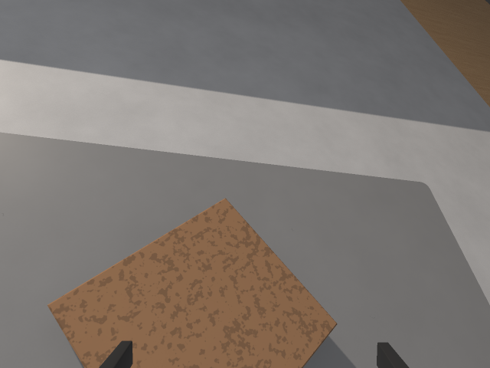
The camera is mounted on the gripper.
[INFO] point [30, 356] left or right of hand: left
[INFO] remaining stroke from fingertips to the box @ [197, 303] (centimeters): 4.9
[INFO] distance from fingertips to point [50, 17] (centimeters): 36.9
[INFO] planar fingertip move to point [423, 361] (centimeters; positive means right and up): [+11.8, -6.2]
[INFO] the box @ [197, 303] left or right of hand: left
[INFO] Up/down to aim the jaws at point [30, 356] (camera frame): down
